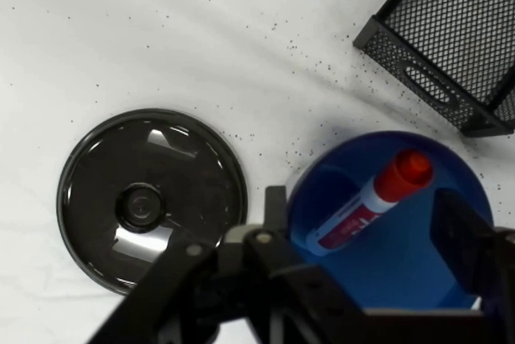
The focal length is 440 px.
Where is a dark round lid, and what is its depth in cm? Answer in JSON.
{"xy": [153, 184], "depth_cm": 28.2}
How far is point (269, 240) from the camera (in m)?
0.123
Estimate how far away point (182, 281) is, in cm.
10.3
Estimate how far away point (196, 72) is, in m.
0.287
